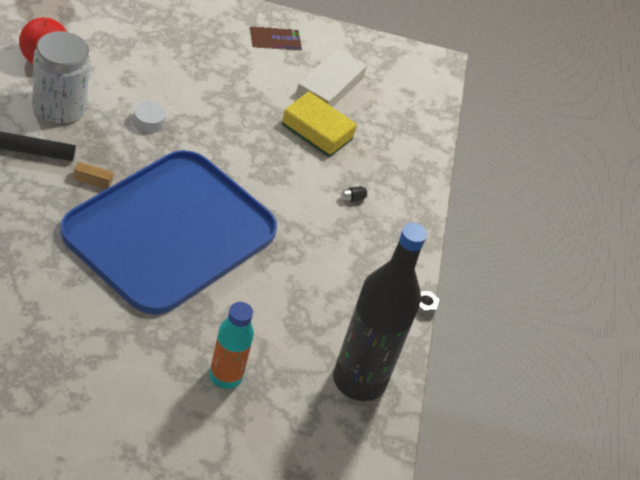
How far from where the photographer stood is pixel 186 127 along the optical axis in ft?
6.551

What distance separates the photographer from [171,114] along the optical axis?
2.010 metres

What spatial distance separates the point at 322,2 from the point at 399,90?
4.473 ft

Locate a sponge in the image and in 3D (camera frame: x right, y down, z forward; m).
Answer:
(319, 124), at (-0.001, -0.181, 2.009)

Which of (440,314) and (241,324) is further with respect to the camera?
(440,314)

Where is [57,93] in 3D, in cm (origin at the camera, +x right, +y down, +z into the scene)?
(-38.8, -21.7, 189.6)

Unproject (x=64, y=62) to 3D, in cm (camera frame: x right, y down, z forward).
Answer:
(-37.1, -25.8, 186.2)

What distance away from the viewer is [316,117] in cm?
201.9

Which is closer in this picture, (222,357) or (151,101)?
(222,357)

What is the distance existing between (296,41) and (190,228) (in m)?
0.484

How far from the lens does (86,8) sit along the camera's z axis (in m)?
2.138

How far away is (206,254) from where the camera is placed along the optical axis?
1.830 metres

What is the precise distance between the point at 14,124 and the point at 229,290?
0.433 m

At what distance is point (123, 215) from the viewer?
184.8 centimetres

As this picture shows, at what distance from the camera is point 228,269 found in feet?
5.946

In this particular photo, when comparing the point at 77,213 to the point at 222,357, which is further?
the point at 77,213

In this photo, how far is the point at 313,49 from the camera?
218.2 cm

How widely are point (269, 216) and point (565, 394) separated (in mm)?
1086
